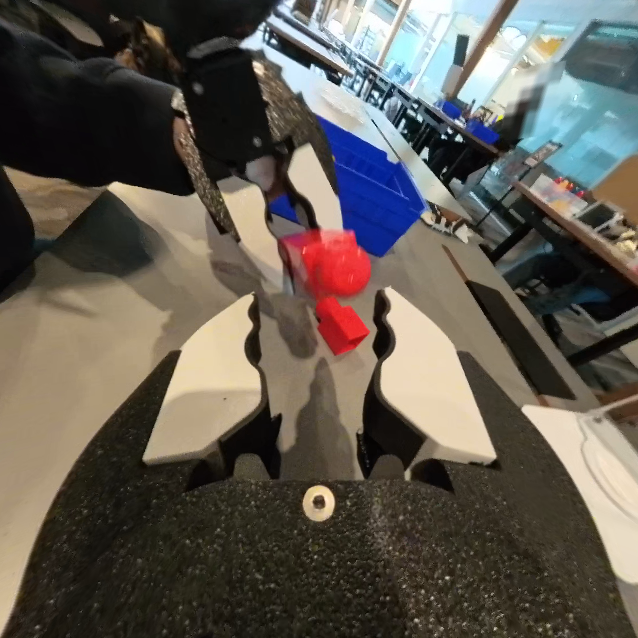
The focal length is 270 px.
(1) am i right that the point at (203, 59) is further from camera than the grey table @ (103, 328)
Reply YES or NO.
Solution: NO.
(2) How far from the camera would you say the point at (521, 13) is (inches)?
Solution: 179.9
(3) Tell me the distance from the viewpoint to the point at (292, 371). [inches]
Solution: 9.6
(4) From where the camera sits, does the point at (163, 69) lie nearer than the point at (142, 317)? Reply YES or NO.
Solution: NO.
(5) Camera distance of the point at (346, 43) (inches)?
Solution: 194.4
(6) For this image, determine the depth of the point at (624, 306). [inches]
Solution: 68.4
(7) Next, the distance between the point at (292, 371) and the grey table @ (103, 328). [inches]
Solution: 5.9
